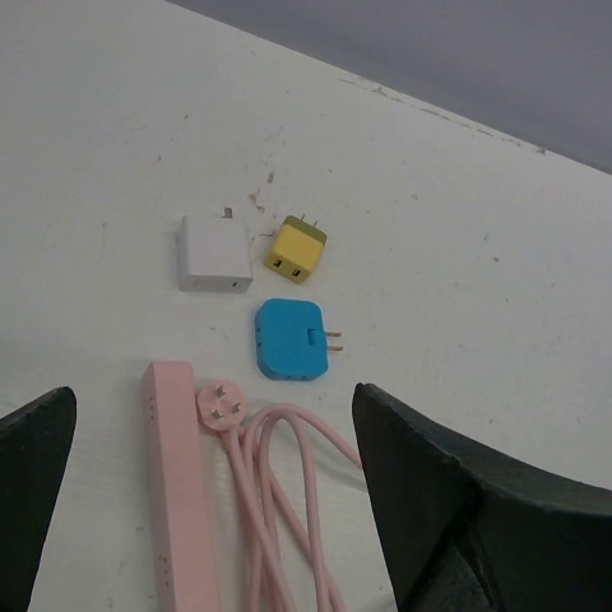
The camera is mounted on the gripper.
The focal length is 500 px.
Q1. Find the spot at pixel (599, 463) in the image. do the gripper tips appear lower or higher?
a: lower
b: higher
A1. b

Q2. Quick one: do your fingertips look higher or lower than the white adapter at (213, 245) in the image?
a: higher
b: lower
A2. b

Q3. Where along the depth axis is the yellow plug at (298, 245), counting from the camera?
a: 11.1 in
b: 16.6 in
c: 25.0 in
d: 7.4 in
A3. b

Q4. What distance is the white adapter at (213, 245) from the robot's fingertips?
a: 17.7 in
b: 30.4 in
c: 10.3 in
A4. c

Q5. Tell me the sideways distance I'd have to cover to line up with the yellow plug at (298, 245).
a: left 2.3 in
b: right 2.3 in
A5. b

